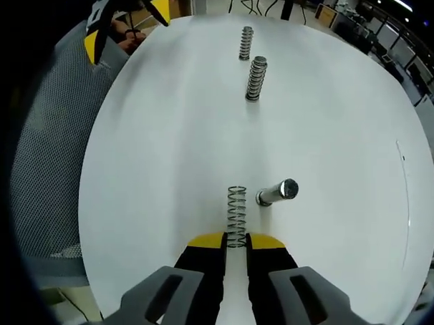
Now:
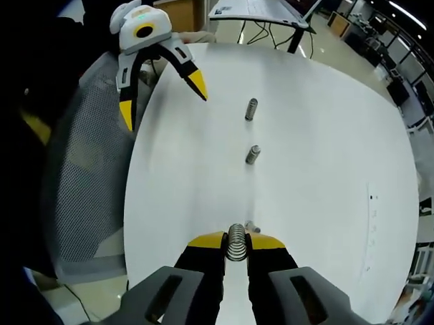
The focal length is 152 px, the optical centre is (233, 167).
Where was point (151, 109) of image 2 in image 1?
[128, 69]
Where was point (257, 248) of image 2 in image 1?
on the gripper
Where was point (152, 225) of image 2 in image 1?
[108, 209]
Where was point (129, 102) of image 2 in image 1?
[95, 32]
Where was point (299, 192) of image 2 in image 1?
[335, 143]
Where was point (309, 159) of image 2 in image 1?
[334, 105]
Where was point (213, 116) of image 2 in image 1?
[202, 60]
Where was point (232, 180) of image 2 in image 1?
[232, 125]
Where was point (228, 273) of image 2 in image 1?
[239, 291]
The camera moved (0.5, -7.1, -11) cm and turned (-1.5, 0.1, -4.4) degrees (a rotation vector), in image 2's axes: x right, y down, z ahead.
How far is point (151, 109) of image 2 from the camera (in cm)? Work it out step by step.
Match in image 1: (128, 69)
Lens distortion: too large to triangulate
Depth by eye ≈ 29.2 cm
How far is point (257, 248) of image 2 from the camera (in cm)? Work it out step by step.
Match in image 1: it moves with the camera, so can't triangulate
Depth by eye ≈ 8.3 cm
